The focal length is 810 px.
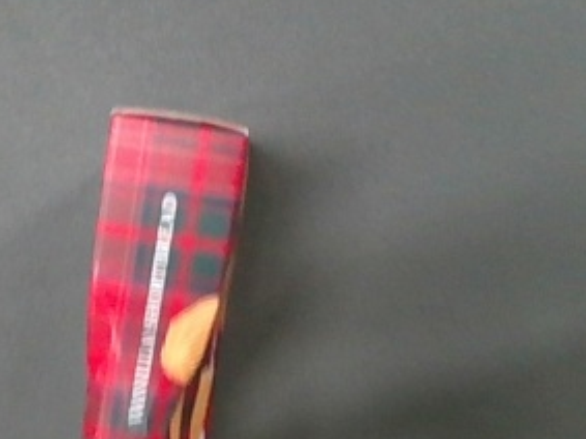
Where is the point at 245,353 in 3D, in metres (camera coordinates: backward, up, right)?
(-0.338, -0.057, -0.020)

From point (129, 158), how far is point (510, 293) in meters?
0.19

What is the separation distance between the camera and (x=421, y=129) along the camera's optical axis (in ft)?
1.11

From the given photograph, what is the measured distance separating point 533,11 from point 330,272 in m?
0.13

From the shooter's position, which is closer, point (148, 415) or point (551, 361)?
point (148, 415)

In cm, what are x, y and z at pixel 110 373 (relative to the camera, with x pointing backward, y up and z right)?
(-23.2, -4.6, -5.4)

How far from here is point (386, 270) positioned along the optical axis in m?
0.34

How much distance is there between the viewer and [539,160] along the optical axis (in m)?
0.34

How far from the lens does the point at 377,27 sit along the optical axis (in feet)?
1.10

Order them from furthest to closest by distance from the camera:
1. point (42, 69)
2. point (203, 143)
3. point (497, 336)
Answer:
point (497, 336), point (42, 69), point (203, 143)

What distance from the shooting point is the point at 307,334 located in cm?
34.1

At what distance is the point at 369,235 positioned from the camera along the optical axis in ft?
1.12

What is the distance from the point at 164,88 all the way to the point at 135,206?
110 mm

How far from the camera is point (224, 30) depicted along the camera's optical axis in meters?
0.33

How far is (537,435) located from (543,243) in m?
0.08

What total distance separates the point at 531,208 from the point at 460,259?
0.04m

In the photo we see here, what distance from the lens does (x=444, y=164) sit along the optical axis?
34.2 cm

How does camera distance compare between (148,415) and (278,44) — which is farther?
(278,44)

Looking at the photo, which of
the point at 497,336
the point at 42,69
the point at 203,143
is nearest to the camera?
the point at 203,143

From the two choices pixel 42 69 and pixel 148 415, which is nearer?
pixel 148 415

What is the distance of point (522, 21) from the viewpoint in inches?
13.42

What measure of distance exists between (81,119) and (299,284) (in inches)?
4.44

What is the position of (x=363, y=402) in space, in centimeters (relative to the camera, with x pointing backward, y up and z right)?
(-34.4, -7.9, 3.0)
